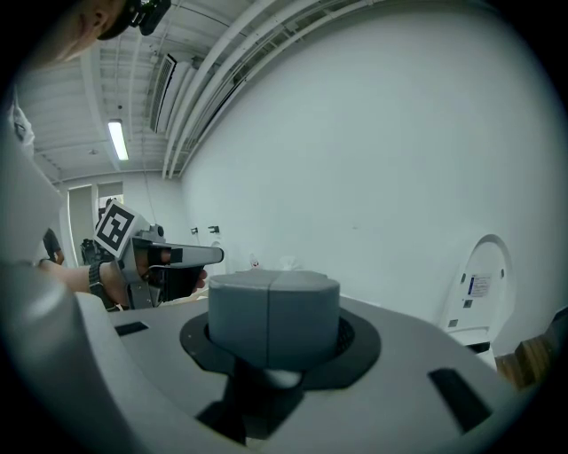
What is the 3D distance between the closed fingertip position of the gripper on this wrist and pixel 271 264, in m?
1.077

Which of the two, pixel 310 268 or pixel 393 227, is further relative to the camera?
pixel 310 268

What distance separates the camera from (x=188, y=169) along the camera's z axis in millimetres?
2321

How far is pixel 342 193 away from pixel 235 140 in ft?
3.979

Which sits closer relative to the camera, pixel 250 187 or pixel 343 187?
pixel 343 187

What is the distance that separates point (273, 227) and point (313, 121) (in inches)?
31.59

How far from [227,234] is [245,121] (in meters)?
1.266

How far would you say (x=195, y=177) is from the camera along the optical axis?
6.801ft

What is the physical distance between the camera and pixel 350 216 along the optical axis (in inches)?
26.92

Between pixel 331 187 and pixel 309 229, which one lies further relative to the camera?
pixel 309 229

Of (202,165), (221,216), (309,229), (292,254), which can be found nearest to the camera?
(309,229)

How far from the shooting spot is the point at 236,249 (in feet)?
4.838

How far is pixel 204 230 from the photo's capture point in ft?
6.828

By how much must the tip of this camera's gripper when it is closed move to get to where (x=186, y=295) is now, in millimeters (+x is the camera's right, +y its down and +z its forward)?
(-156, 65, 73)

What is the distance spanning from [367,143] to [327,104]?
14.39 inches

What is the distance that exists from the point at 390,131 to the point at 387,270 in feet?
2.313

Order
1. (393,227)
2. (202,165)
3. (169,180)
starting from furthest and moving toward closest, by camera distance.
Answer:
(169,180) → (202,165) → (393,227)

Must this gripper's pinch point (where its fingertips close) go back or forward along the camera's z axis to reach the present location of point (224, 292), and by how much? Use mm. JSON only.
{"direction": "back", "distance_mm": 50}

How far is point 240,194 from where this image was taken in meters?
1.272

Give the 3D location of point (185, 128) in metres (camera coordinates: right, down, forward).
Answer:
(-1.316, -1.307, 1.311)

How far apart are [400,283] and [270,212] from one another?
3.201 ft

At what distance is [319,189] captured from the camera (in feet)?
2.536

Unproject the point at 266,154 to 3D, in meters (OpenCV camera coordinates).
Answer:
(-0.140, -0.565, 0.987)

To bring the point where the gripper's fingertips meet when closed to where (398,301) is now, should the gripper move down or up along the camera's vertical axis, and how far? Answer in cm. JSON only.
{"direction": "down", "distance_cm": 36.7}

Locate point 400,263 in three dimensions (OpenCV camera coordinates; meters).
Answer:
(0.590, 0.195, 0.538)

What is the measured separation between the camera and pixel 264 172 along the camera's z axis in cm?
103.3

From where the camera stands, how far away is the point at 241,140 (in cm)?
115.2
